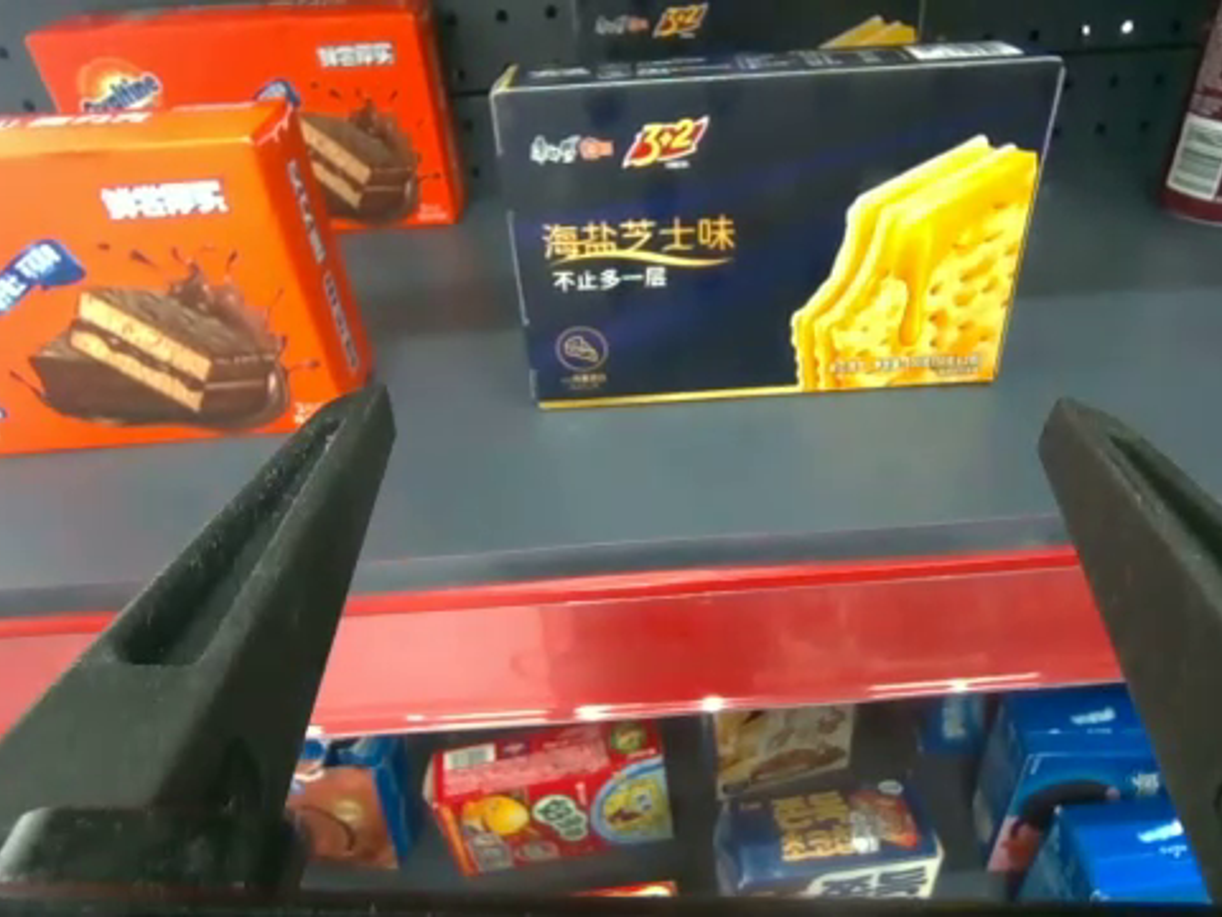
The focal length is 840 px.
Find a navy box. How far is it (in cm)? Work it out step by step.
Pixel: (767, 202)
Endpoints: (512, 238), (1028, 209)
Size in pixels = √((1028 - 512)² + (238 - 209)²) = 517 px
Physical size ≈ 15.7 cm
Depth = focal length · physical size / size in pixels = 840 · 15.7 / 517 = 25.5 cm
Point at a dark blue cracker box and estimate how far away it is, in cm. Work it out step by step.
Pixel: (841, 841)
Endpoints: (716, 838), (935, 838)
Size in pixels = 935 - 716 = 219 px
Physical size ≈ 11.4 cm
Depth = focal length · physical size / size in pixels = 840 · 11.4 / 219 = 43.7 cm
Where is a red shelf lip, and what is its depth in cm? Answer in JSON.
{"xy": [678, 640], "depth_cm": 23.6}
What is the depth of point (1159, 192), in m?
0.415
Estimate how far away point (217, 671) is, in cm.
7.5
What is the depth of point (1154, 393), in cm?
29.1
